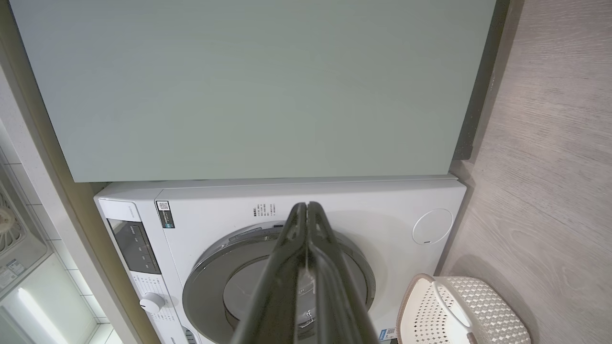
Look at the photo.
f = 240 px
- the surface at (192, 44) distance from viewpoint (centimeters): 37.8
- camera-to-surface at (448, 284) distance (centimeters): 51.4
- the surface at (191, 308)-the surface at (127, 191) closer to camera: surface at (127, 191)
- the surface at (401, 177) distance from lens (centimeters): 57.2
